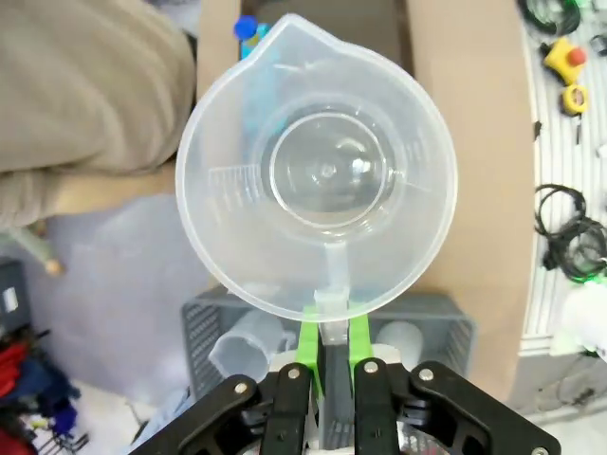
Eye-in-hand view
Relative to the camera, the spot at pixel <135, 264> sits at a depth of 5.6 feet.
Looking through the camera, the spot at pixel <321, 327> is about 0.4 feet away.
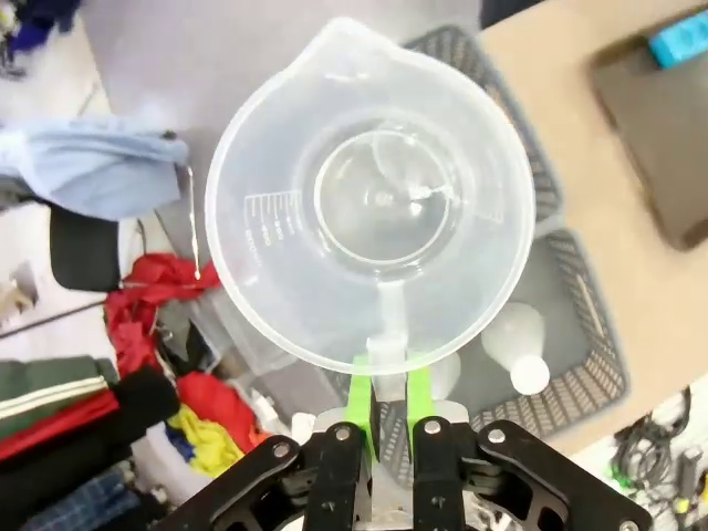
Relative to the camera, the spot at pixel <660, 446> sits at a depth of 1.9 feet.
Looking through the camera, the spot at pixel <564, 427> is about 1.3 feet away.
